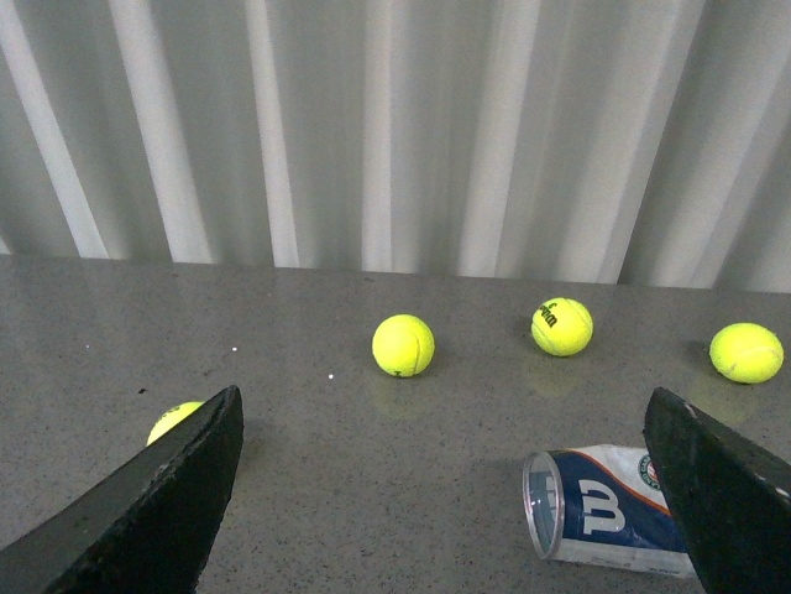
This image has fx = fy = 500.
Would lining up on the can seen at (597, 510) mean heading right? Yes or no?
yes
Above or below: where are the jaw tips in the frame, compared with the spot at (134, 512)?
above
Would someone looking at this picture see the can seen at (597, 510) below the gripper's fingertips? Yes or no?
yes
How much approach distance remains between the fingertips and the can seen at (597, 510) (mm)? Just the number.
145
